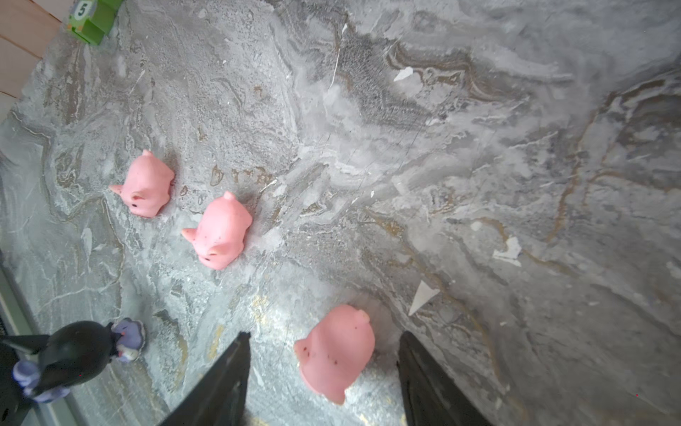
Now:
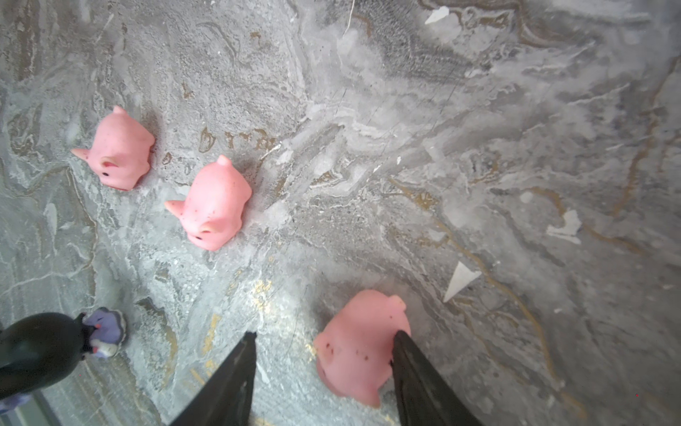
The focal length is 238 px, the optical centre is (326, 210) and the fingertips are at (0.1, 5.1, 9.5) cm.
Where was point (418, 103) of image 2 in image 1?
[388, 146]
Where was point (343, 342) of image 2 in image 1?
[318, 347]
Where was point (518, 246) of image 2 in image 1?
[469, 267]
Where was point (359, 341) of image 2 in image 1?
[330, 347]
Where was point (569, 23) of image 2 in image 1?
[508, 82]
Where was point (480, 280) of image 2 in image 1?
[439, 297]
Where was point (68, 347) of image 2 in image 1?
[100, 350]
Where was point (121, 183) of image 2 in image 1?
[146, 212]
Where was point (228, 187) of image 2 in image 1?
[231, 218]
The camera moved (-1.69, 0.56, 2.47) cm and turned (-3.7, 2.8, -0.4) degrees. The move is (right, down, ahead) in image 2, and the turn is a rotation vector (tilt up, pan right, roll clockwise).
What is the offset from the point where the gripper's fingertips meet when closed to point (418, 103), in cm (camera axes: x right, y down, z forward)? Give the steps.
Same point in image 1: (388, 146)
Lens distortion: small
Corrected for the turn = (388, 146) rotated by (3.7, -2.8, 0.4) degrees = (377, 130)
Disparity in x = 377 - 418 = -41 px
Pixels from centre = 377 - 326 = 51 px
Depth = (focal length · move right - pixels from centre · move ahead) / disparity = (238 · (-1.69) - 51 · 2.47) / (-41) = (-402.22 - 125.97) / (-41) = -528.19 / (-41) = 12.9 cm
Right of the camera ≈ 5.0 cm
Down from the camera ≈ -5.4 cm
Offset = (right, down, depth) - fingertips = (5.0, -5.4, 12.9) - (0.1, 5.1, 9.5) = (4.9, -10.5, 3.4) cm
Between the fingers? no
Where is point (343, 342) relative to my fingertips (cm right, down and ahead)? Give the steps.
Same point in image 1: (318, 347)
Lens distortion: small
Corrected for the turn = (318, 347) rotated by (3.7, -2.8, 0.4) degrees = (306, 328)
Disparity in x = 306 - 343 = -37 px
Pixels from centre = 306 - 326 = -20 px
Depth = (focal length · move right - pixels from centre · move ahead) / disparity = (238 · (-1.69) - (-20) · 2.47) / (-37) = (-402.22 - (-49.4)) / (-37) = -352.82 / (-37) = 9.5 cm
Right of the camera ≈ 0.7 cm
Down from the camera ≈ 4.9 cm
Offset = (right, down, depth) - fingertips = (0.7, 4.9, 9.5) - (0.1, 5.1, 9.5) = (0.6, -0.2, 0.0) cm
Between the fingers? yes
